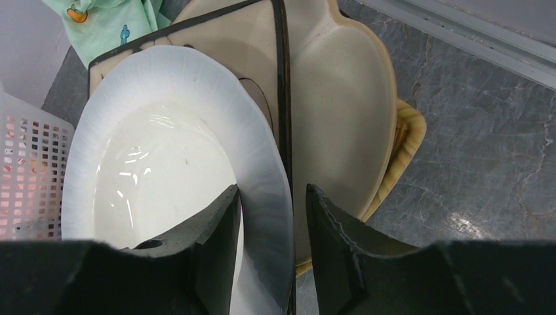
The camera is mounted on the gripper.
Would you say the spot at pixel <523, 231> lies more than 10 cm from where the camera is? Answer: Yes.
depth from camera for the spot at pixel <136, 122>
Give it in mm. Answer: 188 mm.
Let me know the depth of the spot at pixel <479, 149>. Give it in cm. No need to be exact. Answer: 19 cm.
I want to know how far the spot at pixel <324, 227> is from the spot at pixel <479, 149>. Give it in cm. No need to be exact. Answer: 16 cm.
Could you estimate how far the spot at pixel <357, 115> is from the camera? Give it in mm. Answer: 158 mm.
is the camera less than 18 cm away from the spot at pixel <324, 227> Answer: Yes.
